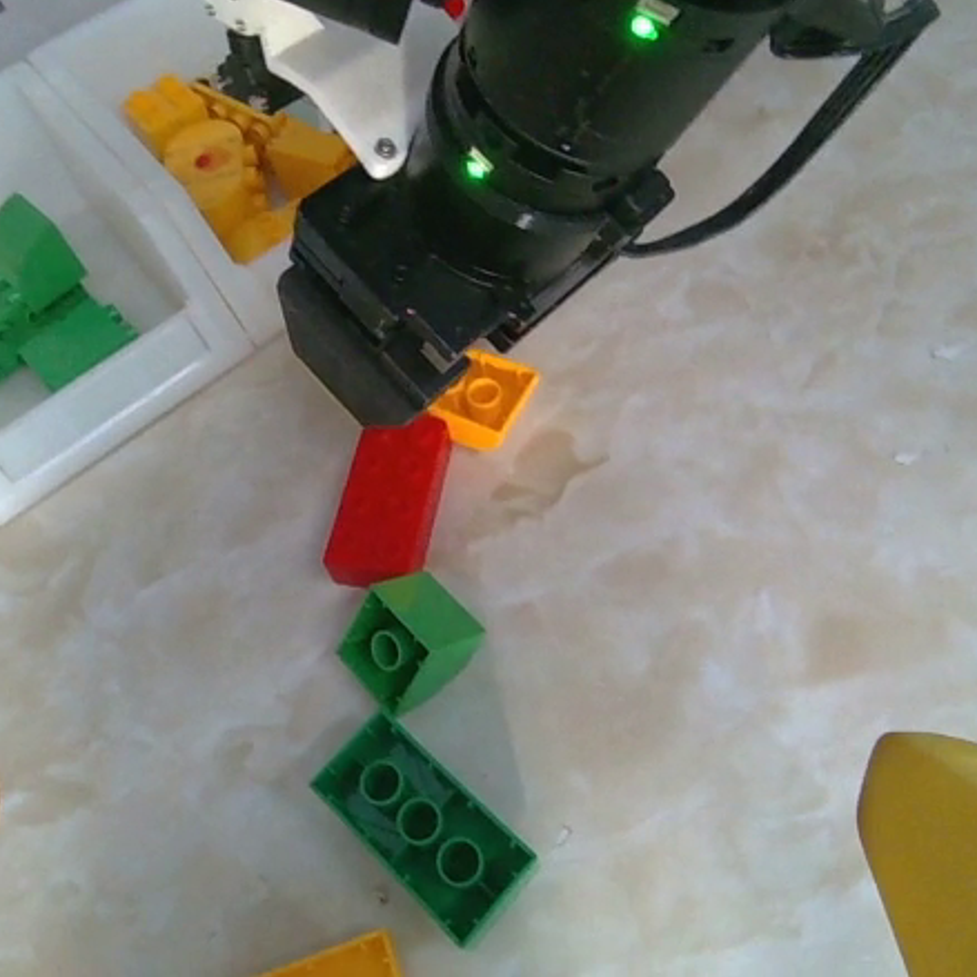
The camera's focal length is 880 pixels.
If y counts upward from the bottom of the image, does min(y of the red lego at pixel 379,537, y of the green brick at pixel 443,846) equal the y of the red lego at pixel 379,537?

no

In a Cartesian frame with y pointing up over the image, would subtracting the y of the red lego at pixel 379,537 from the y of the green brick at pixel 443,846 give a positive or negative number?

negative

